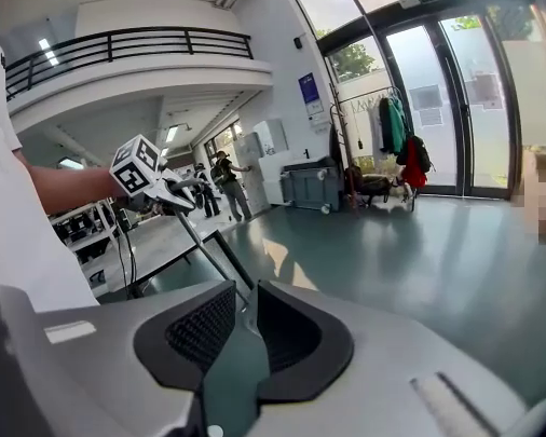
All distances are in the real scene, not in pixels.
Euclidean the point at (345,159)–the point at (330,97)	1.0 m
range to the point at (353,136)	2.1 m
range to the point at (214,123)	4.1 m
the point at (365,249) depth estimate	1.5 m
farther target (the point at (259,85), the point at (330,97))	the point at (259,85)
